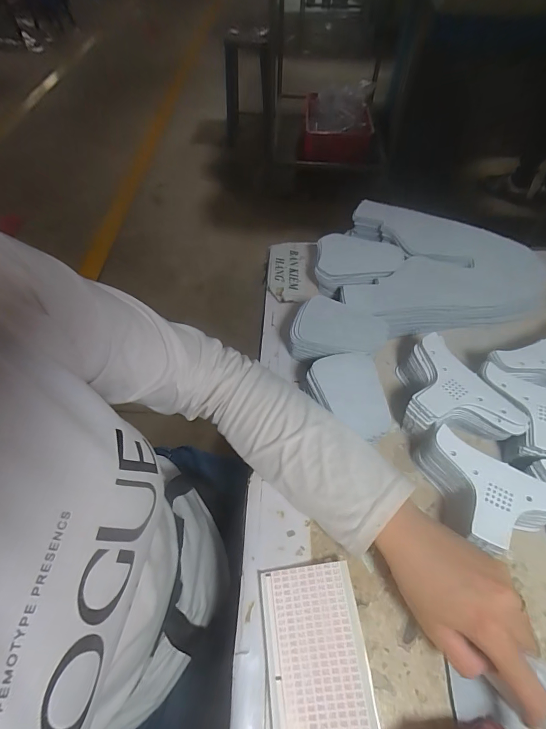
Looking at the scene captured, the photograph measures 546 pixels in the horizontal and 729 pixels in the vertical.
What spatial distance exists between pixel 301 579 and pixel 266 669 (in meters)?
0.067

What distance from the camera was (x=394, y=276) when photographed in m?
0.458

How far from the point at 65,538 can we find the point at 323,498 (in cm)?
18.8

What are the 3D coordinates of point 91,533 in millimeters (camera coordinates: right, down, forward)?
(-104, 97, 208)

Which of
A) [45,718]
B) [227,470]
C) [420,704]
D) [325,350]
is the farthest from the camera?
[227,470]

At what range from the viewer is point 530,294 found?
0.436 metres

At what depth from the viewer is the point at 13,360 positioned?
0.632 ft

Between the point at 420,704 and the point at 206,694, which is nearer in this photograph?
the point at 420,704

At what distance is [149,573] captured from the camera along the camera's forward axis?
302 millimetres

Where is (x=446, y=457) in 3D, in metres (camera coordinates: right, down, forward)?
(0.155, 0.083, 0.323)

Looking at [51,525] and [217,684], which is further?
[217,684]

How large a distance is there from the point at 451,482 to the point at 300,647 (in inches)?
7.43

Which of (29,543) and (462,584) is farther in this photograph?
(462,584)

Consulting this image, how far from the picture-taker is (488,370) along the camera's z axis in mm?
370

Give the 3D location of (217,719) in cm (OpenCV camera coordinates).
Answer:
(-6.0, 38.6, 39.4)

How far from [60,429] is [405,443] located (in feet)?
1.041

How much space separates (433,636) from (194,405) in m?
0.262

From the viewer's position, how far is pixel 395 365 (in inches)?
17.21

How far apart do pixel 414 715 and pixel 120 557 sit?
0.246m

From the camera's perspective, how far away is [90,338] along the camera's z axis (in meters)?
0.247

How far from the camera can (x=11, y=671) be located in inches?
6.43

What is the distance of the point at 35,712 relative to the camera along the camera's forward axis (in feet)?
0.554

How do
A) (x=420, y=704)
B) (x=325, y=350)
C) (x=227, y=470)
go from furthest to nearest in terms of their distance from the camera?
(x=227, y=470)
(x=325, y=350)
(x=420, y=704)
